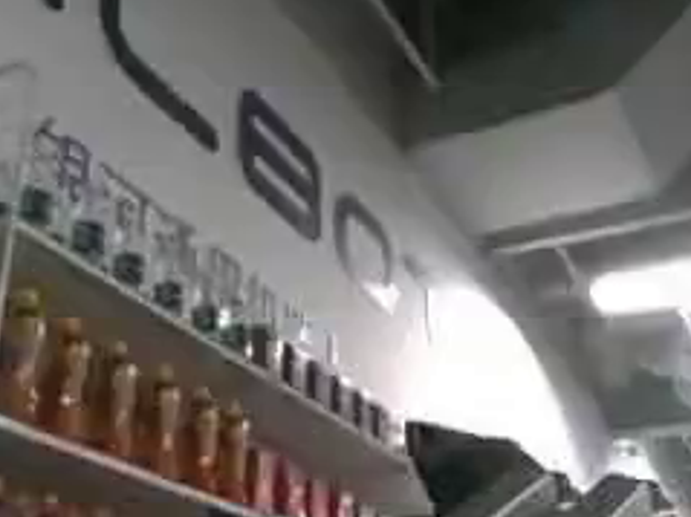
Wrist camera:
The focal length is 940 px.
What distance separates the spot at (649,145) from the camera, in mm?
2799 millimeters
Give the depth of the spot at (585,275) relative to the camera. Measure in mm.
3467 millimeters
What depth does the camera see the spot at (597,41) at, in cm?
267.4 centimeters
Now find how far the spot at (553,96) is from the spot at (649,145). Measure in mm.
332 millimeters
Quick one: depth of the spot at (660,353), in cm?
374.7 centimeters
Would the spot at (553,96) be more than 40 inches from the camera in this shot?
Yes
